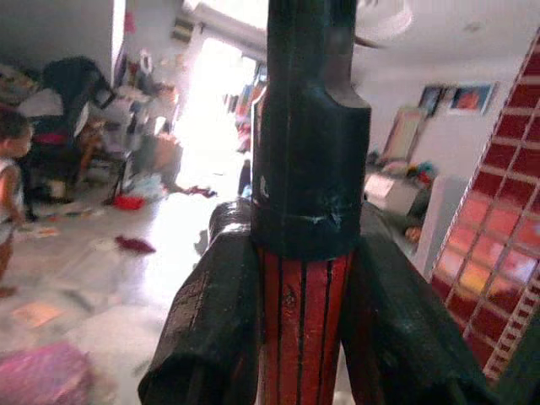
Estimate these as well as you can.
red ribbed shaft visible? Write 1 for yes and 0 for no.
1

